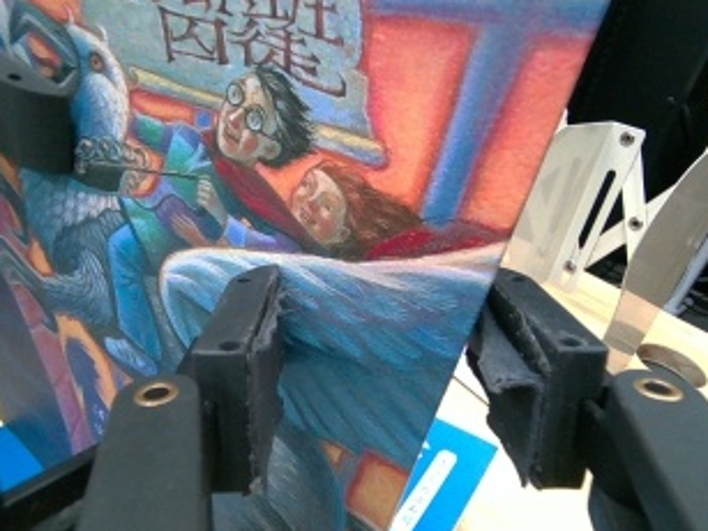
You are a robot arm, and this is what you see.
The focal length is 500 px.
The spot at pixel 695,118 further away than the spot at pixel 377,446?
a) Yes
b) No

a

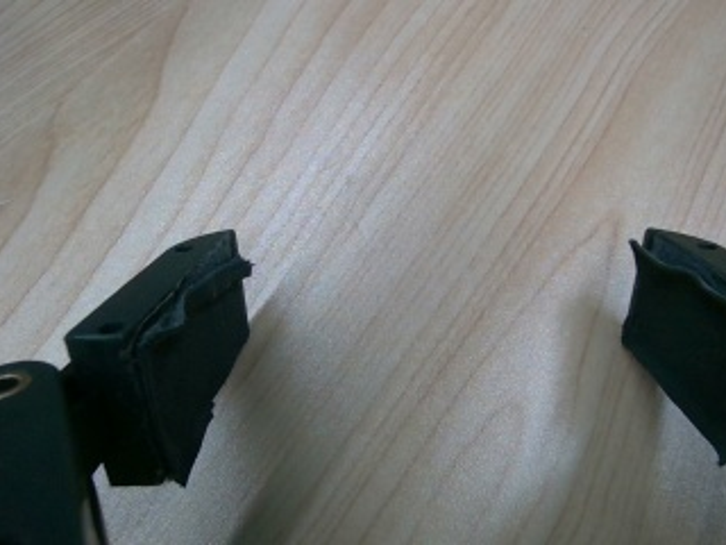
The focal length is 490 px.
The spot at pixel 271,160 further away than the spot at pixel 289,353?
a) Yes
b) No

a

